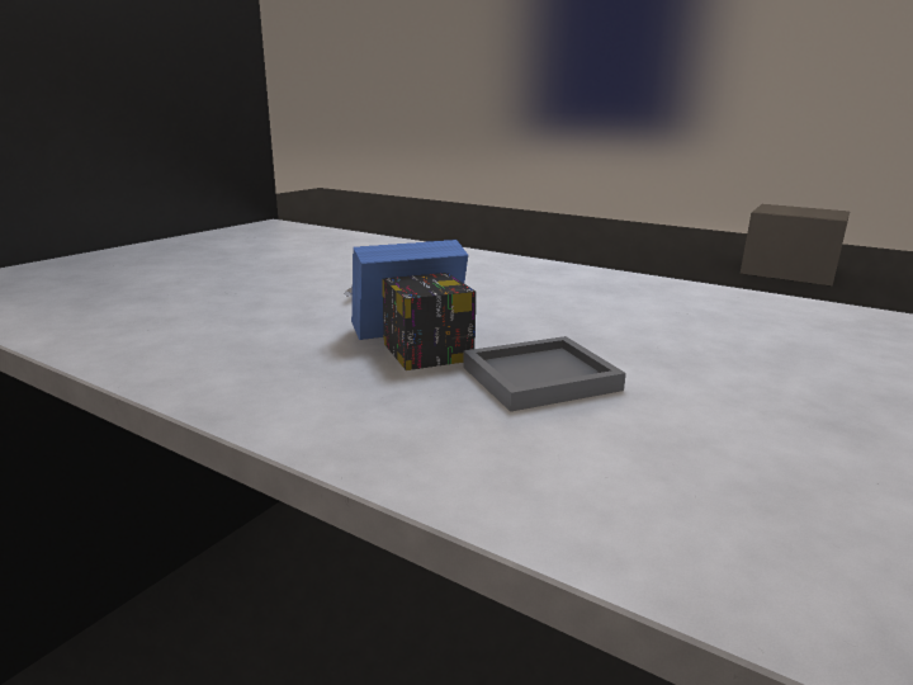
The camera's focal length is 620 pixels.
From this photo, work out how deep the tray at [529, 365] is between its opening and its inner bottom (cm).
0.8
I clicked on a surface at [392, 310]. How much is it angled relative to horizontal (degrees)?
90
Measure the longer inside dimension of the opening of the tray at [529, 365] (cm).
8.9
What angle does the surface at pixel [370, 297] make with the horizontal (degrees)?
75
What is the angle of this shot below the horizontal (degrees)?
21
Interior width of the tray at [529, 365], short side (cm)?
7.5
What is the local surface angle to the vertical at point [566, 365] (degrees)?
90
